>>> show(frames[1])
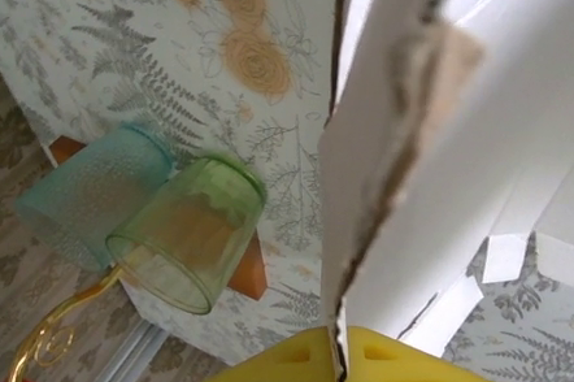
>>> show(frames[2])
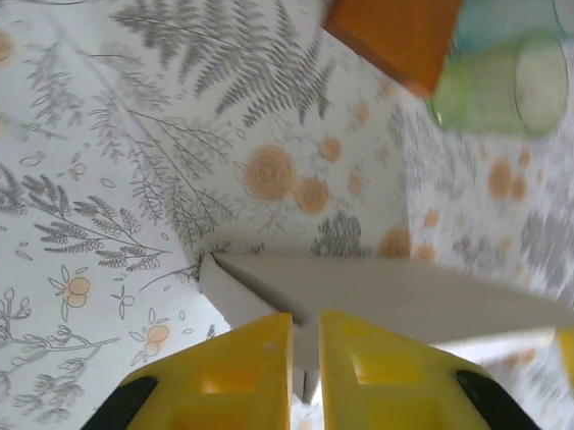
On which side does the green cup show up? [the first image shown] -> Left
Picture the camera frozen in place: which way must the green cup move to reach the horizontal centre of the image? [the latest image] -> Left
